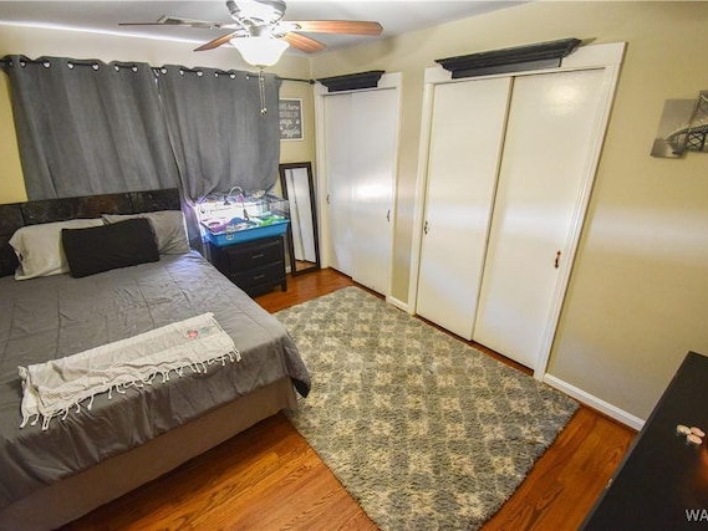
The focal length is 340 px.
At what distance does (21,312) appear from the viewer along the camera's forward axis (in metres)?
1.93

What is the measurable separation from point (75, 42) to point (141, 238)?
1418 millimetres

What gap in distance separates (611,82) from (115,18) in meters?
2.83

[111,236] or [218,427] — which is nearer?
[218,427]

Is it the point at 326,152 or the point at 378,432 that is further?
the point at 326,152

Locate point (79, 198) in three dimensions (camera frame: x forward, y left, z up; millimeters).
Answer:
(2578, 2114, 516)

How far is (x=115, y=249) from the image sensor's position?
2479 mm

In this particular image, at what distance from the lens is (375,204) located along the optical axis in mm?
3297

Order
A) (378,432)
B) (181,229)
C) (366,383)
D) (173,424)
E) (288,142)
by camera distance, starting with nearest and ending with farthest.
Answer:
(173,424), (378,432), (366,383), (181,229), (288,142)

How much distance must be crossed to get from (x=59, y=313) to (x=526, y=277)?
9.48 feet

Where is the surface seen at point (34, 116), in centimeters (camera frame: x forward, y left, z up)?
(229, 219, 102)

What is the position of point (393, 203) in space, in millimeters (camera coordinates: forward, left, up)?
(3070, -353, 556)

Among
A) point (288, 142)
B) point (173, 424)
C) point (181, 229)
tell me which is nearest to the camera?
point (173, 424)

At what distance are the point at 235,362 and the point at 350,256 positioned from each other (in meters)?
2.32

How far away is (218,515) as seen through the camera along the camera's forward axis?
155 centimetres

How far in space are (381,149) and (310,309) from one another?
5.21ft

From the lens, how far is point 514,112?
215 cm

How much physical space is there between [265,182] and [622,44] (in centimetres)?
284

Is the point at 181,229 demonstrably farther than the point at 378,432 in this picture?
Yes

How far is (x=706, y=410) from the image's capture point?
1189 mm

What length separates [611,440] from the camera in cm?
194

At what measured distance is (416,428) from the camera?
198 cm

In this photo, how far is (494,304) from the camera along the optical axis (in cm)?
257
